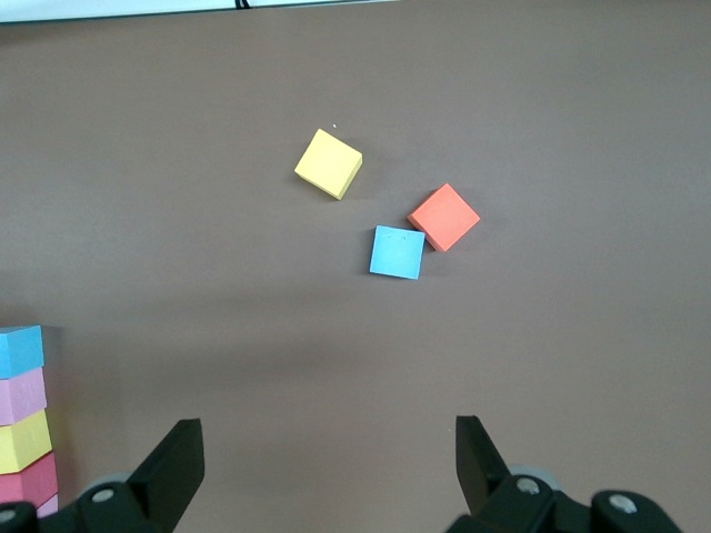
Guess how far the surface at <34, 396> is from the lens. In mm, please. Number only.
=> 594
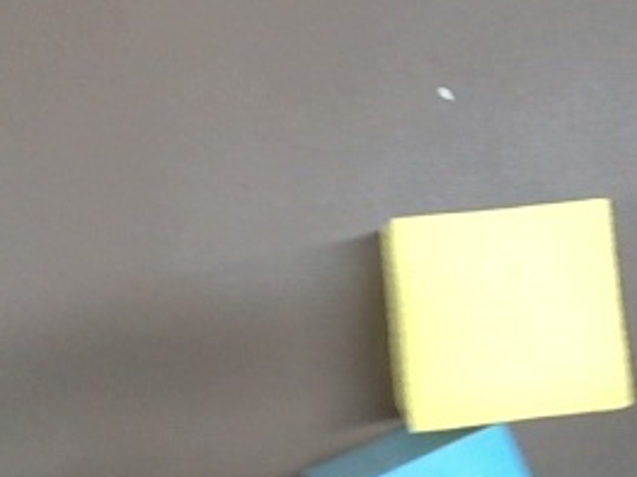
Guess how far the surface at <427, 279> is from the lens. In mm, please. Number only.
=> 260
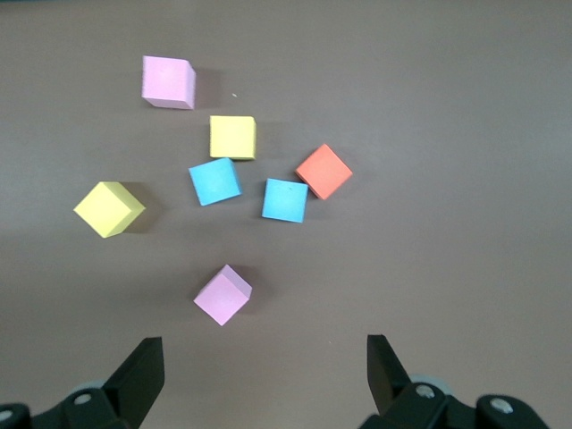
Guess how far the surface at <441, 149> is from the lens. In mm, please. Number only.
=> 578
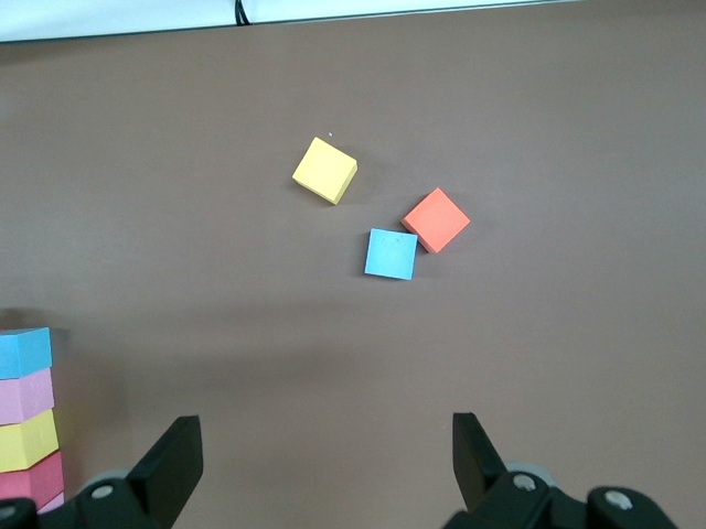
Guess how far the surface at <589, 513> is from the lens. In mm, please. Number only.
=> 97
